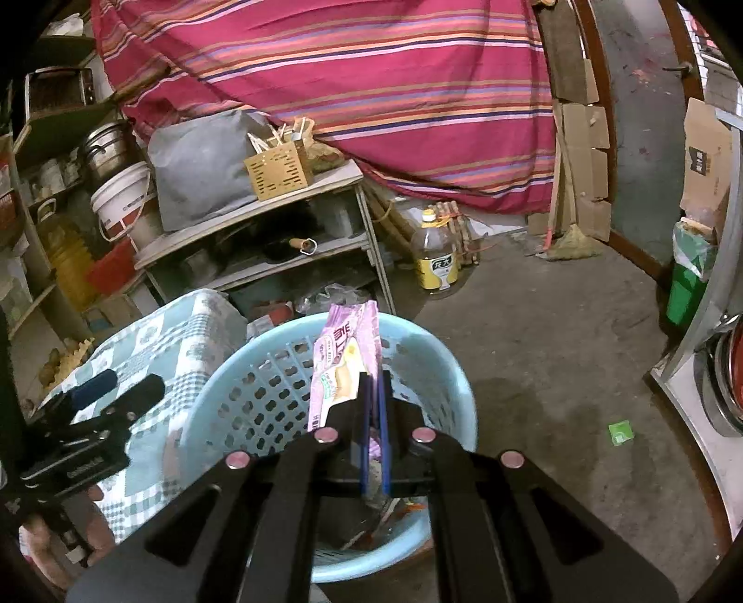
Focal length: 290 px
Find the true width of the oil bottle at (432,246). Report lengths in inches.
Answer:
About 6.1 inches across.
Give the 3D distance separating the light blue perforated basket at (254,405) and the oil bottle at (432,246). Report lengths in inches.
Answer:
That's roughly 33.4 inches.
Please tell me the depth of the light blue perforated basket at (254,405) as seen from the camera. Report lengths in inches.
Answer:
Roughly 11.3 inches from the viewpoint.
